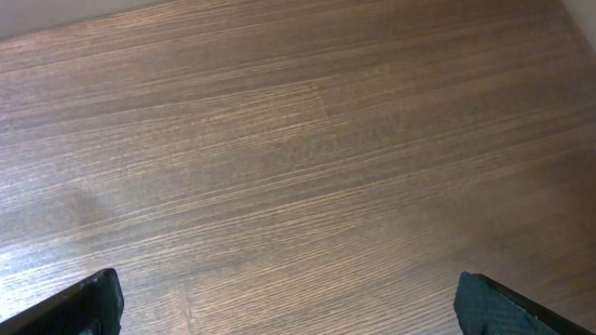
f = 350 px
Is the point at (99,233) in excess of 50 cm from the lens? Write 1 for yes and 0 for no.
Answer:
0
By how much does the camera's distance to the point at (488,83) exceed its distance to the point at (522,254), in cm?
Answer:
by 5.0 cm
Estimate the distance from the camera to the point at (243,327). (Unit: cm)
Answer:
It's about 29.1 cm away.
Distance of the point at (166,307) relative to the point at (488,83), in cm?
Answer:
About 38.3 cm, straight-line.
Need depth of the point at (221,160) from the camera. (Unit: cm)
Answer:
It's 33.0 cm away.
